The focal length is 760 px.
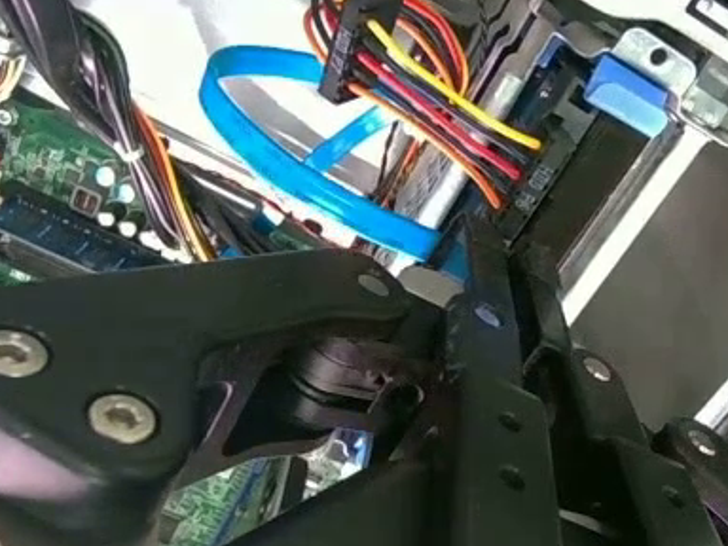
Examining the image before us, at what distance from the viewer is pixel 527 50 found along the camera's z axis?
0.168m

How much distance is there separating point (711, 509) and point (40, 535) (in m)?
0.087

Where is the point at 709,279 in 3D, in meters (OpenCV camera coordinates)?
(0.107, 0.002, 0.223)

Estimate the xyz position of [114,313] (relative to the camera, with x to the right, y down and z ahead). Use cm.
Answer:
(-2.6, 0.4, 8.4)

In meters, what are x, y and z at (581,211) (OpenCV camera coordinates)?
(0.048, -0.014, 0.165)

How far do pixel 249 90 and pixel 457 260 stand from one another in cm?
20.0

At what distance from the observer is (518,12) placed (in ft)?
0.667

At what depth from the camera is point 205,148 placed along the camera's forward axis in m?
0.328

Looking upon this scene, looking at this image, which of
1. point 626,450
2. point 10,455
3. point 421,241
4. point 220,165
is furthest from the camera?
point 220,165

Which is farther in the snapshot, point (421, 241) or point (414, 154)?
point (414, 154)

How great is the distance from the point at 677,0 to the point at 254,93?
0.702 feet

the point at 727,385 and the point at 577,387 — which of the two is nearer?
the point at 577,387

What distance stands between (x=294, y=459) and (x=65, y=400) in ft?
0.922

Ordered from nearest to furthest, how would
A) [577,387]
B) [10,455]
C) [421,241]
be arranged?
1. [10,455]
2. [577,387]
3. [421,241]

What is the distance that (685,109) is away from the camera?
151mm

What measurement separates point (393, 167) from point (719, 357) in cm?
12.3

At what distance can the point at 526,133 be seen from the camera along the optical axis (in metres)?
0.157

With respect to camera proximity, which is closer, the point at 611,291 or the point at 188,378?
the point at 188,378

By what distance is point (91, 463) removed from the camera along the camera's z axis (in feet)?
0.218

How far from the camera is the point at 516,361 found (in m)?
0.109

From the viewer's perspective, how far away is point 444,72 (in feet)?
0.673

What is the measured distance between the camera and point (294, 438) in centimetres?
10.5

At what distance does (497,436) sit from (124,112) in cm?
19.7
